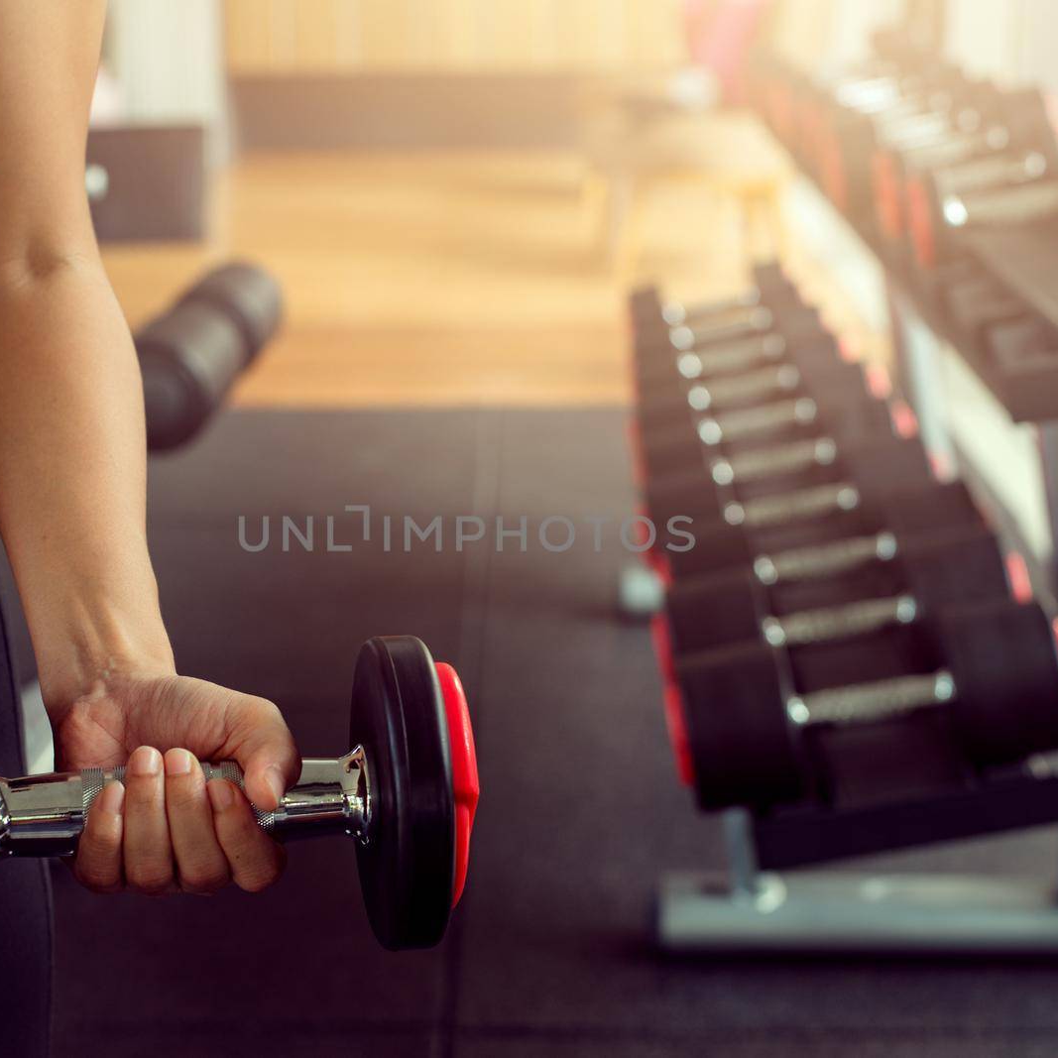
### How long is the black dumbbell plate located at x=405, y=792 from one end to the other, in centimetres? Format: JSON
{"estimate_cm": 14.3}

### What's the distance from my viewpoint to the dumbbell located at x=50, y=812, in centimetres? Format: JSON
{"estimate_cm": 107.9}

